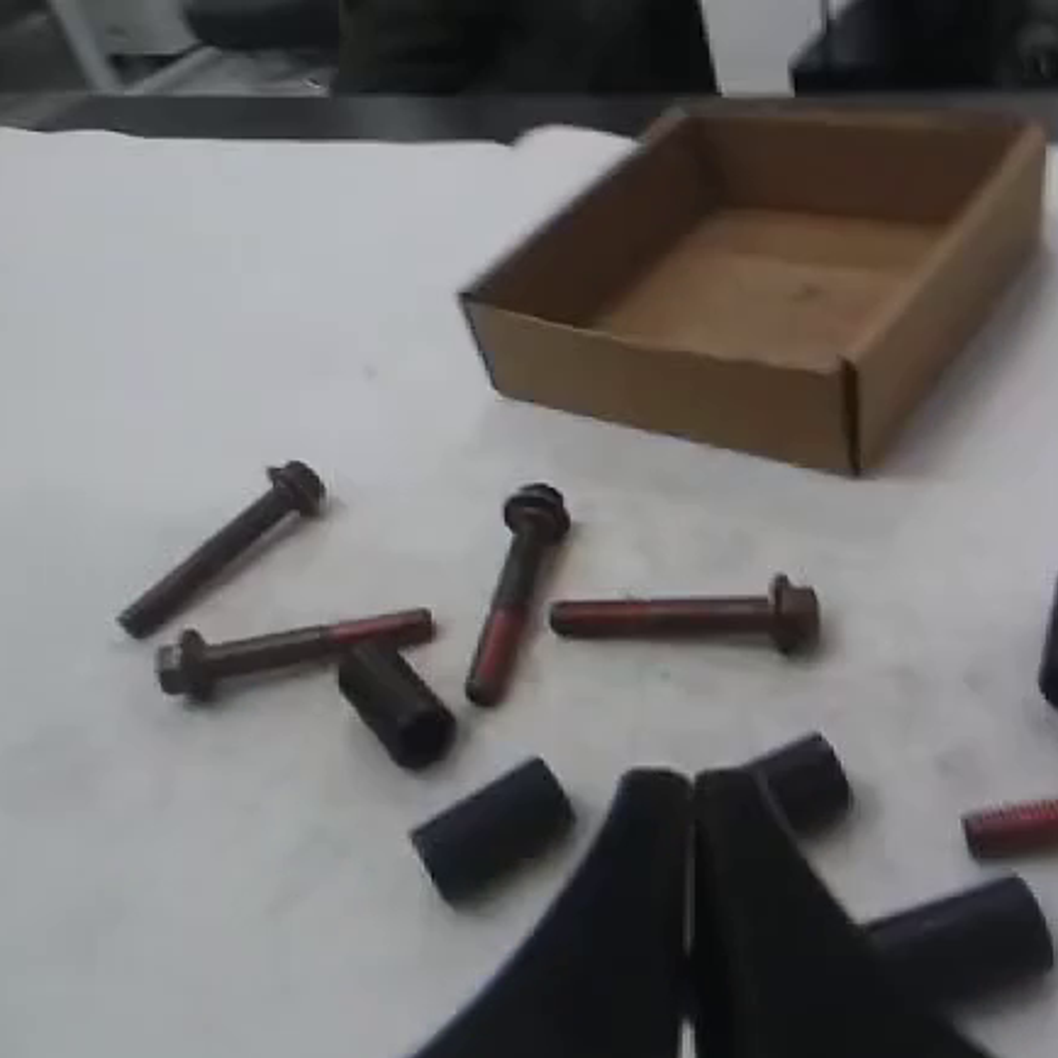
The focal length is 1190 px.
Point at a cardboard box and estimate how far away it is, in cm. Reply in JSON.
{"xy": [769, 281], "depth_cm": 45.4}
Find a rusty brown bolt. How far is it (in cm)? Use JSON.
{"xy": [783, 615], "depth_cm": 30.5}
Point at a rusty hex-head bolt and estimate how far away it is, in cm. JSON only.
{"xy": [535, 513], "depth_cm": 35.4}
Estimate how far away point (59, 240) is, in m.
0.628
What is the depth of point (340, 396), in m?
0.452
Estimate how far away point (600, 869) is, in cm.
9.5
